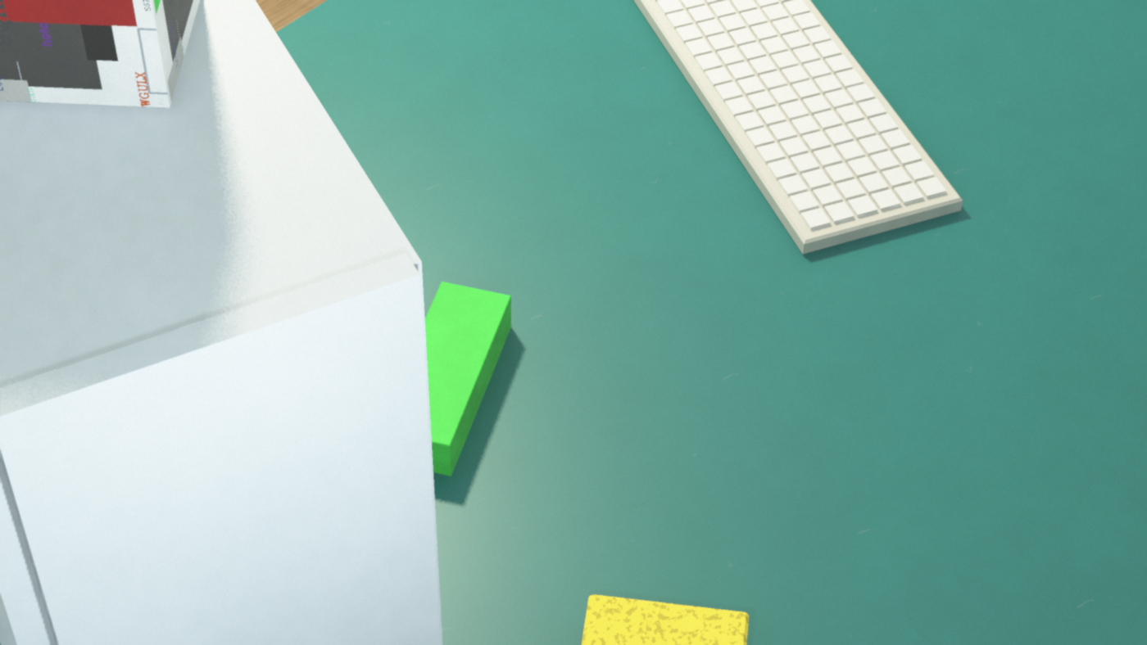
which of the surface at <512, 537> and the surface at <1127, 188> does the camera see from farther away the surface at <1127, 188>
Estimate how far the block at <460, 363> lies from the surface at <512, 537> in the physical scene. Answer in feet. 0.4 feet
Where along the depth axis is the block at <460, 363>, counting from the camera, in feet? 4.4 feet
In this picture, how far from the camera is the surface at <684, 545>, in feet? 4.2 feet
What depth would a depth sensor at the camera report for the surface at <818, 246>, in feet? 4.8 feet
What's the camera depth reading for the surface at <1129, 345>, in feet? 4.6 feet
